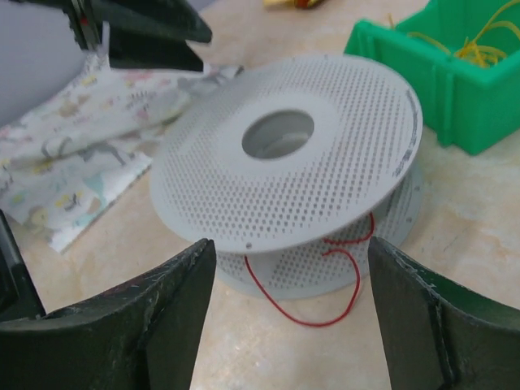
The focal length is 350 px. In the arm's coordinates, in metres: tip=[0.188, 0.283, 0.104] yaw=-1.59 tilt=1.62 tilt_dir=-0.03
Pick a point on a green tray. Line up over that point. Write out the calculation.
Green tray: pixel (479, 101)
Where the gripper would land: (332, 334)
Gap right in the picture ≈ 0.119 m
Gap up in the picture ≈ 0.118 m
Picture right, in the arm's axes = (cos(yaw), sin(yaw)) = (cos(-1.59), sin(-1.59)) = (-0.019, -1.000)
Picture up, in the arm's axes = (-sin(yaw), cos(yaw)) = (1.000, -0.019)
Move = gap right · picture right + gap up · picture up = 0.119 · (-0.019, -1.000) + 0.118 · (1.000, -0.019) = (0.116, -0.121) m
New position = tip + move = (0.188, 0.283) + (0.116, -0.121) = (0.304, 0.162) m
Distance to move = √(0.116² + (-0.121)²) = 0.168 m
Lined up before moving (within 0.02 m)? 0.168 ≥ 0.02, so no
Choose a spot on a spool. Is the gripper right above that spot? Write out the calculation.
Spool: pixel (283, 160)
Where the gripper would land: (332, 334)
Gap right in the picture ≈ -0.015 m
Gap up in the picture ≈ 0.090 m
Picture right, in the arm's axes = (cos(yaw), sin(yaw)) = (cos(-1.59), sin(-1.59)) = (-0.019, -1.000)
Picture up, in the arm's axes = (-sin(yaw), cos(yaw)) = (1.000, -0.019)
Move = gap right · picture right + gap up · picture up = -0.015 · (-0.019, -1.000) + 0.090 · (1.000, -0.019) = (0.090, 0.013) m
New position = tip + move = (0.188, 0.283) + (0.090, 0.013) = (0.278, 0.296) m
Distance to move = √(0.090² + 0.013²) = 0.091 m
Lined up (within 0.02 m)? 0.091 ≥ 0.02, so no
